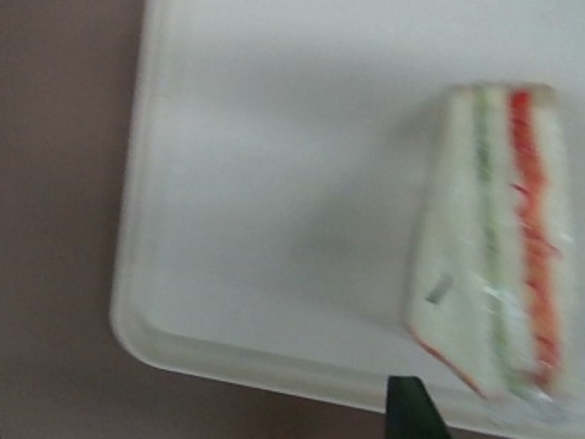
How far off is the tray at (259,94) from whoever took this picture?
0.335 meters
please estimate depth for point (546,385)
0.289 meters
Measure point (562,317) to the tray at (259,94), straight line.
0.174 meters
What's the depth to point (562,317)?
0.296 meters
Estimate the camera's range to point (165,82).
0.332 meters
